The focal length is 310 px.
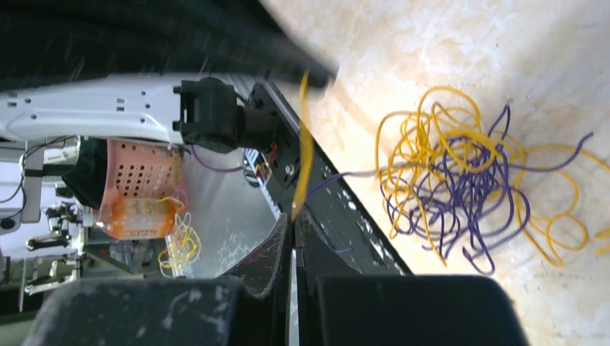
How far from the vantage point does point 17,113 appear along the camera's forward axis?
1.088ft

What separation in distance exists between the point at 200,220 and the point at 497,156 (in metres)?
0.61

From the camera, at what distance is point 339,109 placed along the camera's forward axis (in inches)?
15.40

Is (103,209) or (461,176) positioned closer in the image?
(461,176)

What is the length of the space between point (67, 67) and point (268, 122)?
370 mm

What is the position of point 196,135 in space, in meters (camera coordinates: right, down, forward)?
(-0.135, -0.050, 0.385)

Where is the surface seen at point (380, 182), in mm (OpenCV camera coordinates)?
(82, 8, 336)

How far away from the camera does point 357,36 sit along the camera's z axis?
37.5 cm

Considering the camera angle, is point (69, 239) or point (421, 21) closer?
point (421, 21)

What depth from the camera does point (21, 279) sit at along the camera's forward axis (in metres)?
2.77

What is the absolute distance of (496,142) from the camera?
24.9 centimetres

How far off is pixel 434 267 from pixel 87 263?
11.298 ft

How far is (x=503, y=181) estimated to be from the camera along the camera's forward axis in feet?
0.80

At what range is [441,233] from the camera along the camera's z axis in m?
0.28

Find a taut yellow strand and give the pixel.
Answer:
(303, 145)

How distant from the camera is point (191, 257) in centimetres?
71.5

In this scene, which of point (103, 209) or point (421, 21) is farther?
point (103, 209)
